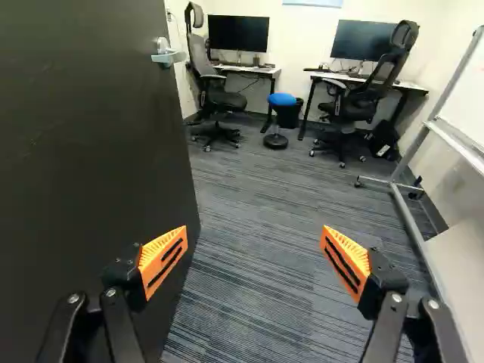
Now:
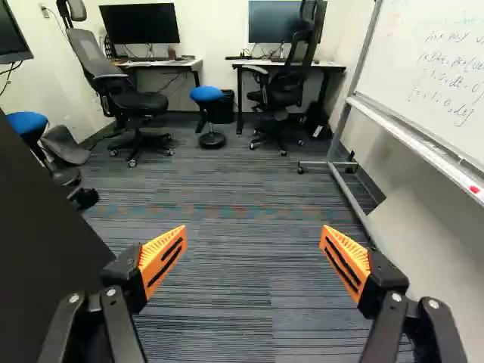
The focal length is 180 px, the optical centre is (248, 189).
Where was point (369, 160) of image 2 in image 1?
[437, 189]
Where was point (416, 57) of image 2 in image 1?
out of view
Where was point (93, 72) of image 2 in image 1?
[199, 71]
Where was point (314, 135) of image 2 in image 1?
[379, 154]
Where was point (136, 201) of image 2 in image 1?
[208, 179]
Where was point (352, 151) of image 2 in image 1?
[419, 177]
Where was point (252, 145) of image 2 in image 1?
[312, 152]
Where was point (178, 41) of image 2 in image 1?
[264, 50]
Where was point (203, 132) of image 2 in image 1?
[268, 133]
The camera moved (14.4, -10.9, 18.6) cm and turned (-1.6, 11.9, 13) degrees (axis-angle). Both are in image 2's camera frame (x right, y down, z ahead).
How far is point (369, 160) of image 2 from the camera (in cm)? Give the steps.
In image 1: (437, 189)
Lens distortion: too large to triangulate
Estimated depth ≈ 155.3 cm
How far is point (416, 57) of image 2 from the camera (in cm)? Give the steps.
In image 1: out of view, so can't triangulate
Estimated depth ≈ 78.7 cm
